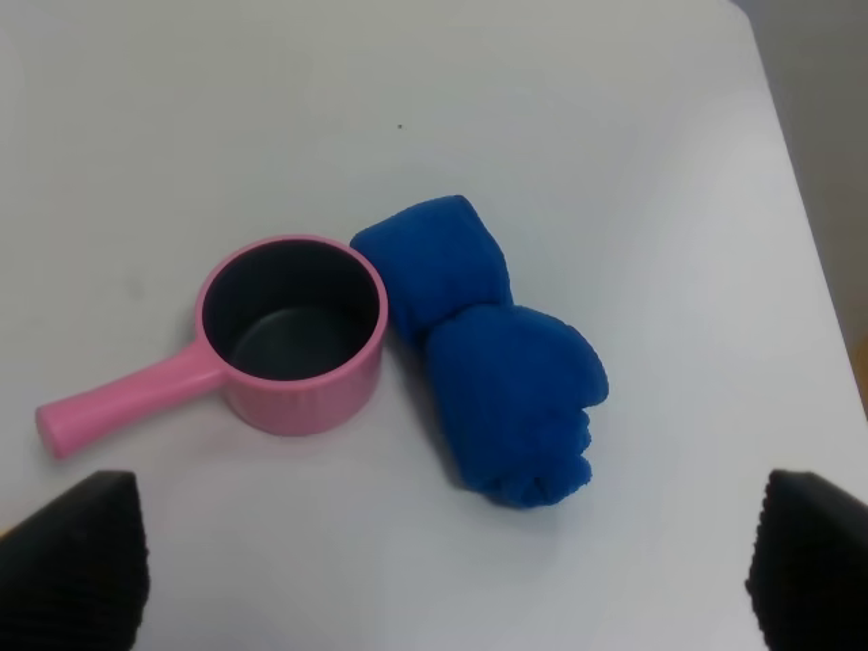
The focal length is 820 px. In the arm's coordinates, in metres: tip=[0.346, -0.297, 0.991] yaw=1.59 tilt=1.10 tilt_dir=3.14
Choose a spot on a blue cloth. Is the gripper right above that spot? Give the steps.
Blue cloth: pixel (494, 353)
Where the gripper would land: below the image
Offset right in the image ≈ 0.037 m
Offset up in the image ≈ 0.168 m
Image right, in the arm's axes = (cos(yaw), sin(yaw)) = (cos(1.59), sin(1.59)) = (-0.019, 1.000)
Image up, in the arm's axes = (-sin(yaw), cos(yaw)) = (-1.000, -0.019)
Move = offset right × image right + offset up × image up = 0.037 × (-0.019, 1.000) + 0.168 × (-1.000, -0.019) = (-0.169, 0.034) m
Goal = tip + move = (0.346, -0.297) + (-0.169, 0.034) = (0.177, -0.263) m
Distance to move = √((-0.169)² + 0.034²) = 0.172 m
Lined up (within 0.02 m)? 0.172 ≥ 0.02, so no
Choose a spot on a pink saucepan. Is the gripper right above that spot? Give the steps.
Pink saucepan: pixel (286, 334)
Where the gripper would land: below the image
Offset right in the image ≈ -0.060 m
Offset up in the image ≈ 0.216 m
Image right, in the arm's axes = (cos(yaw), sin(yaw)) = (cos(1.59), sin(1.59)) = (-0.019, 1.000)
Image up, in the arm's axes = (-sin(yaw), cos(yaw)) = (-1.000, -0.019)
Move = offset right × image right + offset up × image up = -0.060 × (-0.019, 1.000) + 0.216 × (-1.000, -0.019) = (-0.215, -0.064) m
Goal = tip + move = (0.346, -0.297) + (-0.215, -0.064) = (0.131, -0.361) m
Distance to move = √((-0.215)² + (-0.064)²) = 0.224 m
Lined up (within 0.02 m)? 0.224 ≥ 0.02, so no
